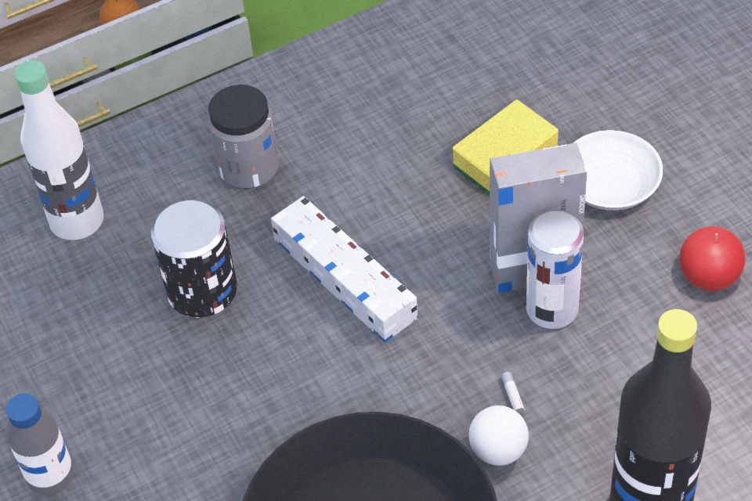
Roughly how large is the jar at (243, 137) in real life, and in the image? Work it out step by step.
Physical span ≈ 11.4 cm
Edges: (233, 85), (253, 186)
Span in the image = √((253 − 233)² + (186 − 85)²) = 103 px
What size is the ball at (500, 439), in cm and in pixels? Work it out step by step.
Physical span ≈ 5.6 cm
Edges: (485, 408), (512, 462)
Span in the image = √((512 − 485)² + (462 − 408)²) = 60 px
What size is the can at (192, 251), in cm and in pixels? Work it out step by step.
Physical span ≈ 12.5 cm
Edges: (180, 201), (209, 315)
Span in the image = √((209 − 180)² + (315 − 201)²) = 118 px
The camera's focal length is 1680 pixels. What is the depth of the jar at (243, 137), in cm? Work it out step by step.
Depth = focal length × physical span / span in the image = 1680 × 11.4 / 103 = 185.9 cm
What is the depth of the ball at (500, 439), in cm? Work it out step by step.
Depth = focal length × physical span / span in the image = 1680 × 5.6 / 60 = 156.8 cm
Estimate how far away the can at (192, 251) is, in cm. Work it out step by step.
Depth = focal length × physical span / span in the image = 1680 × 12.5 / 118 = 178.0 cm
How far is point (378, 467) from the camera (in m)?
1.613
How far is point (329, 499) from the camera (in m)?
1.595
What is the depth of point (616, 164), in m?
1.825
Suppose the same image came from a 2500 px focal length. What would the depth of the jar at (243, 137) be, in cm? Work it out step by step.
Depth = focal length × physical span / span in the image = 2500 × 11.4 / 103 = 276.7 cm
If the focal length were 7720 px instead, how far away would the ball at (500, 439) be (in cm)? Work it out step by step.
Depth = focal length × physical span / span in the image = 7720 × 5.6 / 60 = 720.5 cm
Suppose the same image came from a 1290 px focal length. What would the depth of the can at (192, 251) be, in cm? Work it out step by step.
Depth = focal length × physical span / span in the image = 1290 × 12.5 / 118 = 136.7 cm
